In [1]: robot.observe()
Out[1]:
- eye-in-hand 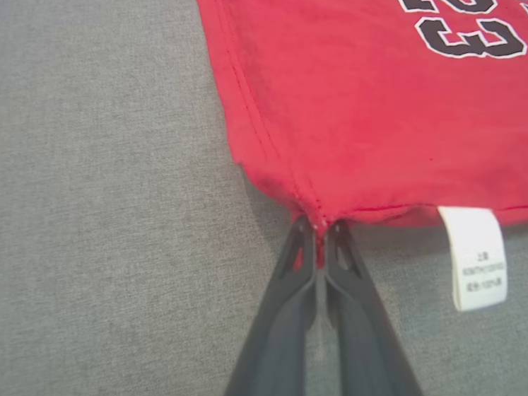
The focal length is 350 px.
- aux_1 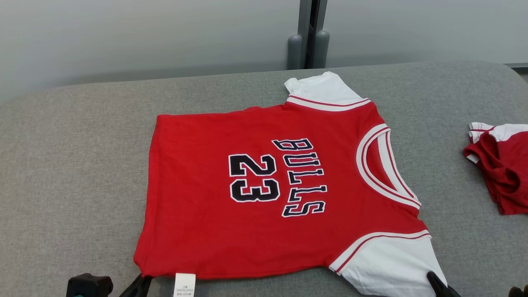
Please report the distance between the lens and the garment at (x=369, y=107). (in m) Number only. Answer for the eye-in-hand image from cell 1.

0.197

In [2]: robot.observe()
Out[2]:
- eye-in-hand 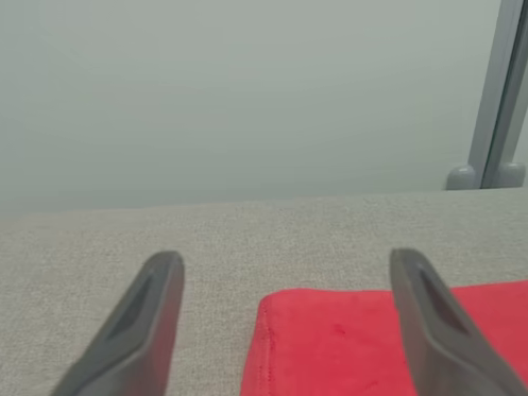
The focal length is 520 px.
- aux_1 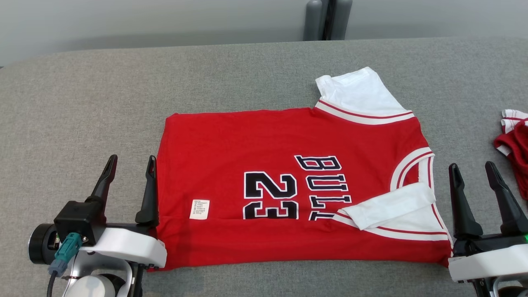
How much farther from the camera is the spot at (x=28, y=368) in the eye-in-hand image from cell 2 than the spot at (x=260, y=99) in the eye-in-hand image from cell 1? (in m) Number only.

0.068

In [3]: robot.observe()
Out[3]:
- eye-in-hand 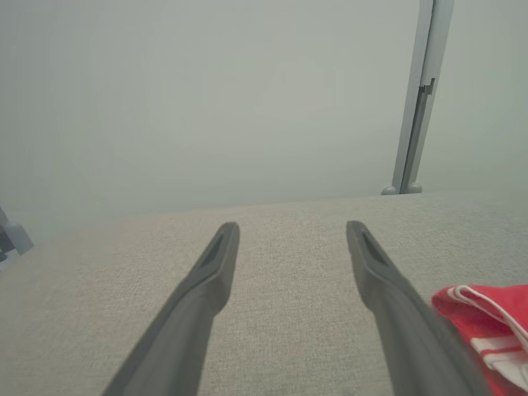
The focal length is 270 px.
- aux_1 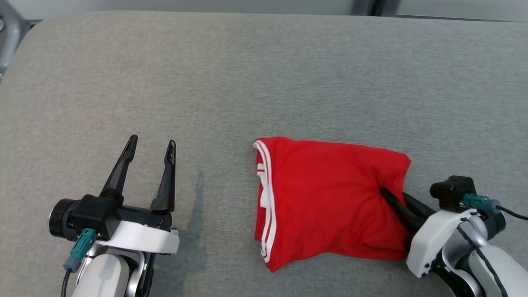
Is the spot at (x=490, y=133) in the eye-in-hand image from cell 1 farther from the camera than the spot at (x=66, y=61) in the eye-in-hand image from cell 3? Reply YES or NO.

NO

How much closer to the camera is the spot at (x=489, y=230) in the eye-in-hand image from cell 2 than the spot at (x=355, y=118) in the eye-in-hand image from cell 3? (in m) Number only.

0.249

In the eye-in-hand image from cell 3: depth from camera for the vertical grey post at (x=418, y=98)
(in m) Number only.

0.609

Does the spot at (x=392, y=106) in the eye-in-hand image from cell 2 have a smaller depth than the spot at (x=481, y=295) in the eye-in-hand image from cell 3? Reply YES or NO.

NO

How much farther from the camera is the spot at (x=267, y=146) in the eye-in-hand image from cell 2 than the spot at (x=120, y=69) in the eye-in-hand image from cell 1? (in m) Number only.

0.460

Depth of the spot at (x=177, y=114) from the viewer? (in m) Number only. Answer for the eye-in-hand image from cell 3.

0.606

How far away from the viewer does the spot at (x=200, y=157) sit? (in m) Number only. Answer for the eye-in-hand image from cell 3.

0.651

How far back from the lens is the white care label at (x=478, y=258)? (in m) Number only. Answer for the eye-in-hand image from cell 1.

0.100

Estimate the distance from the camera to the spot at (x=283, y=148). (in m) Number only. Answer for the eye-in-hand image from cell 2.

0.698

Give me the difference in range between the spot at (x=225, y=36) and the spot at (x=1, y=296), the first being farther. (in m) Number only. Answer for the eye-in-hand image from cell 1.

0.048

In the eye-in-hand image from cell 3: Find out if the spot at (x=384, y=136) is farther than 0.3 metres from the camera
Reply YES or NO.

YES

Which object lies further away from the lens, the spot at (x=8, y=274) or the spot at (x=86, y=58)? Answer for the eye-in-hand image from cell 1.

spot at (x=86, y=58)

